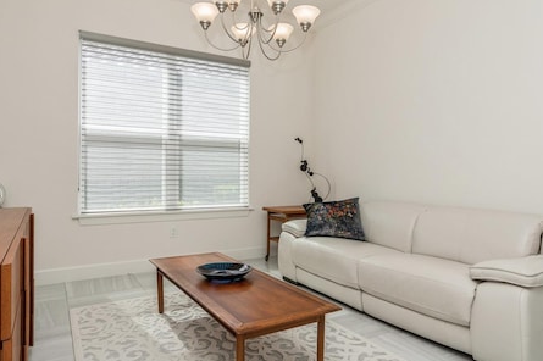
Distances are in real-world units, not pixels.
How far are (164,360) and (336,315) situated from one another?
1.31 metres

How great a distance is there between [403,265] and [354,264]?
1.35 feet

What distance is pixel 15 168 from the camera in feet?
11.7

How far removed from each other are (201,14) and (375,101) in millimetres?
2175

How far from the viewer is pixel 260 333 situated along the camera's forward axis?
6.32ft

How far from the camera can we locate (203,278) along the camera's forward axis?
2.61 meters

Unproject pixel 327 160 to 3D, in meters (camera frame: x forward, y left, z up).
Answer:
(5.00, -0.69, 0.25)

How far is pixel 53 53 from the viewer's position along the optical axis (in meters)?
3.68

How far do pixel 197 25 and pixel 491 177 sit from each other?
3.27 m

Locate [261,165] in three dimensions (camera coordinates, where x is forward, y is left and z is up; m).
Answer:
(4.87, 0.12, 0.19)

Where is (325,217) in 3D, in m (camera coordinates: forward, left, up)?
(3.77, -0.49, -0.34)

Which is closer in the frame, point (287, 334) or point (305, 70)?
point (287, 334)

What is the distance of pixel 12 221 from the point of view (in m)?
1.99

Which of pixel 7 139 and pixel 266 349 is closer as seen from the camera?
pixel 266 349

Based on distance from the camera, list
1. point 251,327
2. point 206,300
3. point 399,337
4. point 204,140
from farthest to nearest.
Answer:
point 204,140 → point 399,337 → point 206,300 → point 251,327

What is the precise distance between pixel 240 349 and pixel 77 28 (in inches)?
133

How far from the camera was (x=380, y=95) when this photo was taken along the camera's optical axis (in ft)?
13.9

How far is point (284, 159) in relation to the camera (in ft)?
16.6

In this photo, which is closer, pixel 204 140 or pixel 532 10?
pixel 532 10

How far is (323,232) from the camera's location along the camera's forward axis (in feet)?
12.2

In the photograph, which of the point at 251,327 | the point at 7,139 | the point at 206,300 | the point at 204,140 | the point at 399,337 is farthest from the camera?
the point at 204,140

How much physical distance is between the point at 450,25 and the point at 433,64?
1.15ft

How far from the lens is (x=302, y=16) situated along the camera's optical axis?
113 inches
